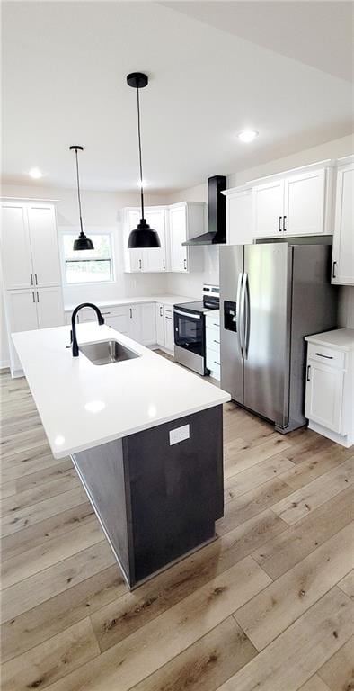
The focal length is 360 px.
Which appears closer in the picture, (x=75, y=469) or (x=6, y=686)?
(x=6, y=686)

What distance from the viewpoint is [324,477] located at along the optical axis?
2633mm

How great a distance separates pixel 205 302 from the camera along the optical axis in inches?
194

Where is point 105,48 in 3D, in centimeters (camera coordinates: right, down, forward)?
(-36, -151, 180)

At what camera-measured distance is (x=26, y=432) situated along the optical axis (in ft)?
11.5

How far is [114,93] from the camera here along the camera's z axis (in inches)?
90.0

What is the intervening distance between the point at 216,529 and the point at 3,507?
147cm

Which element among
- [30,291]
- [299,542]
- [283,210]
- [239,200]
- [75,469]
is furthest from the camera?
[30,291]

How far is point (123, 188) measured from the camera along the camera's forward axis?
17.8 ft

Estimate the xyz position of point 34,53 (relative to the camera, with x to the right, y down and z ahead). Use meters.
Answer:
(-0.74, -1.51, 1.84)

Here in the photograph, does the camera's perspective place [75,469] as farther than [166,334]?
No

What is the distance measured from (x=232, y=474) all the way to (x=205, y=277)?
3435 millimetres

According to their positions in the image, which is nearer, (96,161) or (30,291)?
(96,161)

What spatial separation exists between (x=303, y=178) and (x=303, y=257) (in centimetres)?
76

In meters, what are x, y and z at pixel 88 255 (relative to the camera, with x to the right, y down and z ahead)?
(-1.44, -1.46, 5.80)

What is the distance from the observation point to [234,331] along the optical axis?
369 cm

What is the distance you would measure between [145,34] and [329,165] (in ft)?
6.02

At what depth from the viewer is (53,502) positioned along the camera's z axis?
248 centimetres

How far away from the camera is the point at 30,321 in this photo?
16.3 ft

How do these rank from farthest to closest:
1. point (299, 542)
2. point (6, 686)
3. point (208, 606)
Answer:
point (299, 542), point (208, 606), point (6, 686)

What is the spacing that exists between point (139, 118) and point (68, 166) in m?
1.68

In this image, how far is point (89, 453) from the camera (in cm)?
234

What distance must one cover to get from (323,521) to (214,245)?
380 centimetres
